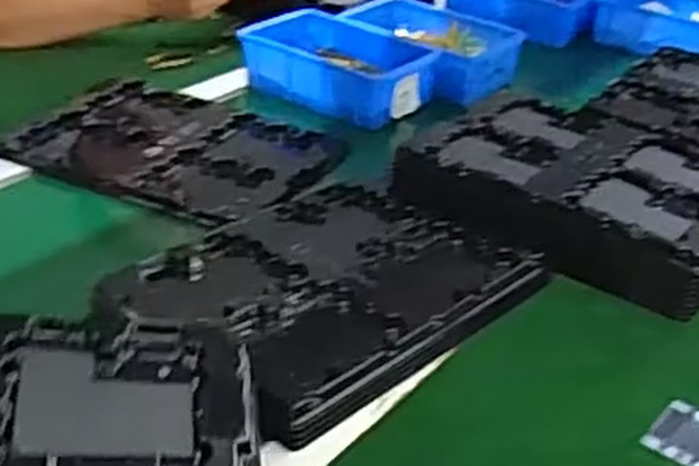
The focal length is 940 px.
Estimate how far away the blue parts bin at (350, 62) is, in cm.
107.3
